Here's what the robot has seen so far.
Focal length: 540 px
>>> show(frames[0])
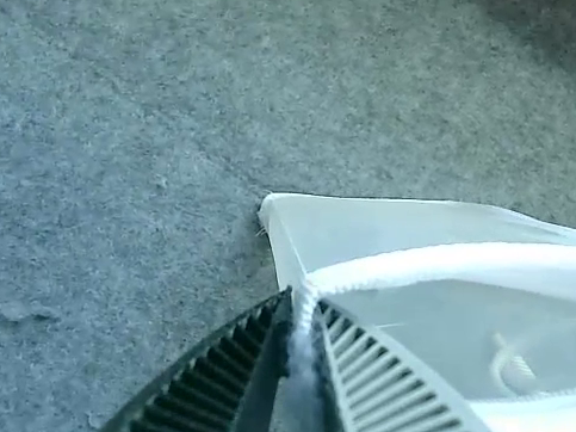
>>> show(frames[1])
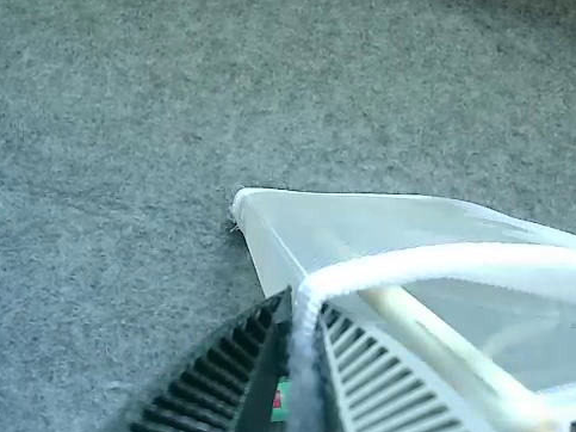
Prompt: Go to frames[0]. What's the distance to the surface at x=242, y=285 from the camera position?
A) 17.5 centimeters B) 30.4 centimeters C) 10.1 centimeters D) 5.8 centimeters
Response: B) 30.4 centimeters

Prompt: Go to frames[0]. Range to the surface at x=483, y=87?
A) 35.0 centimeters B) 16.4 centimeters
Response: A) 35.0 centimeters

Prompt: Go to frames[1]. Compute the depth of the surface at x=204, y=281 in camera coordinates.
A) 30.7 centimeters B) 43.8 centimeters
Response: A) 30.7 centimeters

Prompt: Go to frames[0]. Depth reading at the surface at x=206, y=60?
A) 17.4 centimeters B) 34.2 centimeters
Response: B) 34.2 centimeters

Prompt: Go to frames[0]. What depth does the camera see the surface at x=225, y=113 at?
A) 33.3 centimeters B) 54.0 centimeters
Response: A) 33.3 centimeters

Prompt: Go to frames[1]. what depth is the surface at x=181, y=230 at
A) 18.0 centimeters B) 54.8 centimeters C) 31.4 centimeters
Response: C) 31.4 centimeters

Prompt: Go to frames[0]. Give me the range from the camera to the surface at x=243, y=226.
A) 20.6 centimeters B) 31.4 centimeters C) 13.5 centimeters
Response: B) 31.4 centimeters

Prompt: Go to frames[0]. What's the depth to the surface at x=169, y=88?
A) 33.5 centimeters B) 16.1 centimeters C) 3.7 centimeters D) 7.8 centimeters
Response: A) 33.5 centimeters

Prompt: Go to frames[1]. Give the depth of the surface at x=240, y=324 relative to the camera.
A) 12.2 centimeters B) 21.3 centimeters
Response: A) 12.2 centimeters

